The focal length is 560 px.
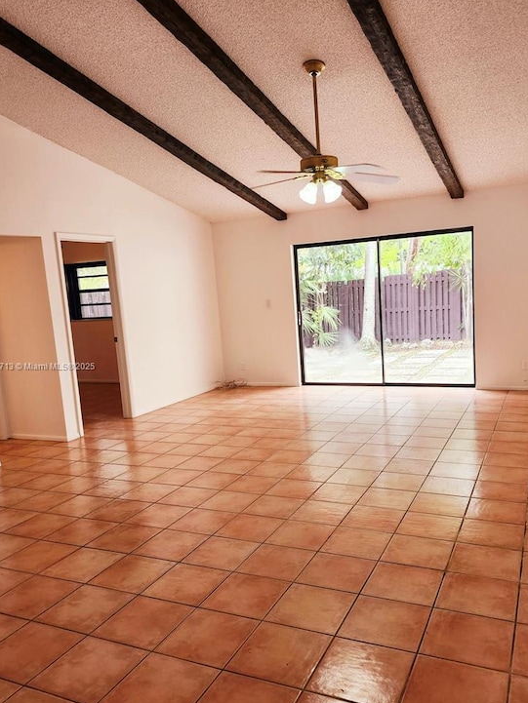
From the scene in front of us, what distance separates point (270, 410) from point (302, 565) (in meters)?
3.60

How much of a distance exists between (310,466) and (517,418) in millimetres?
2239

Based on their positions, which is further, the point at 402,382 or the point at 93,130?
the point at 402,382

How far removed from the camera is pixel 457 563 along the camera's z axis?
103 inches

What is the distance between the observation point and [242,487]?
385 centimetres

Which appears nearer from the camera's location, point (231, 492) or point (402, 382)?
point (231, 492)

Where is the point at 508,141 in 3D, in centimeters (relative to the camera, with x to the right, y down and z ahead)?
(223, -191, 513)

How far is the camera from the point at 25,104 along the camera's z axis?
4665 mm

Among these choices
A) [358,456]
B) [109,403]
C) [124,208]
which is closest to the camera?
[358,456]

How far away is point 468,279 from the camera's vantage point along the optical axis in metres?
6.70

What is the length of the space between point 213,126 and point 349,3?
6.81 ft

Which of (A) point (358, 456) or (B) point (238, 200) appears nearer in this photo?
(A) point (358, 456)

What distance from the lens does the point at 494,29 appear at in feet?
11.4

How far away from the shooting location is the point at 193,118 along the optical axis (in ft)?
16.1

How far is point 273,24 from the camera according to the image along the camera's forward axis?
3.61 meters

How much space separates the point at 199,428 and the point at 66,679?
3674 millimetres

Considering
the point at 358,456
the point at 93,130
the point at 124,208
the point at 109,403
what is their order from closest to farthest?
the point at 358,456 < the point at 93,130 < the point at 124,208 < the point at 109,403

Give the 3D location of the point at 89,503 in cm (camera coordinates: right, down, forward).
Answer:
(-117, 102, 378)

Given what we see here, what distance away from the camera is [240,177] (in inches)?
248

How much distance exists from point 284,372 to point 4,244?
3883 mm

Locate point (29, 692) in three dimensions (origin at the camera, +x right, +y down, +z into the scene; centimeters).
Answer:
(-82, 120, 197)

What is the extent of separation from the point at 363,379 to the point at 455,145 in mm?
3230

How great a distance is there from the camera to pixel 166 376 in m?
7.00
